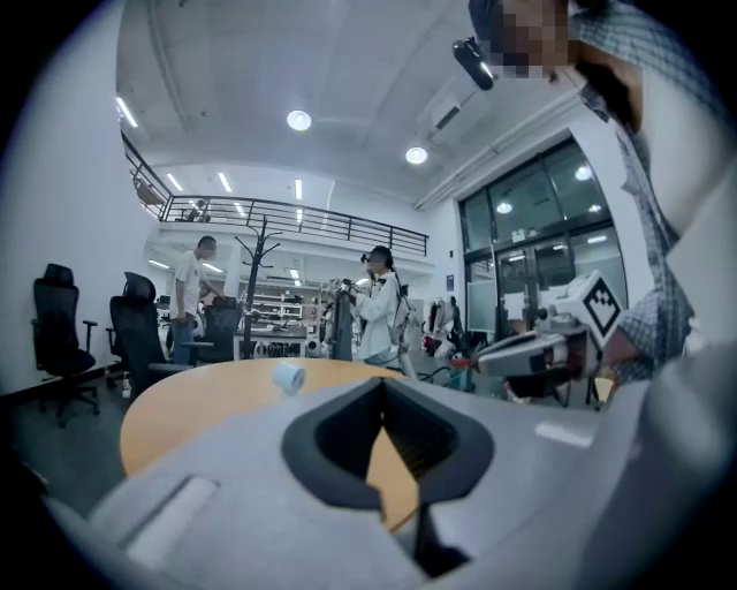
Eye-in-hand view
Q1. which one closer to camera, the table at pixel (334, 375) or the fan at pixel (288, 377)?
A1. The fan, by the look of it.

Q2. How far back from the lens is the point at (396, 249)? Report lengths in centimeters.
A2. The depth is 512.7 cm.

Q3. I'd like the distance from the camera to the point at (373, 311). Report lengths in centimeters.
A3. 135.3 cm or so.

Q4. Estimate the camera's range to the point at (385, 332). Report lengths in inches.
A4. Around 59.3 in.

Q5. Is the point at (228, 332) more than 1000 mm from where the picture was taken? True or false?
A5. true

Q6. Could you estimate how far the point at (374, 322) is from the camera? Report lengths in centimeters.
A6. It's roughly 146.0 cm from the lens.

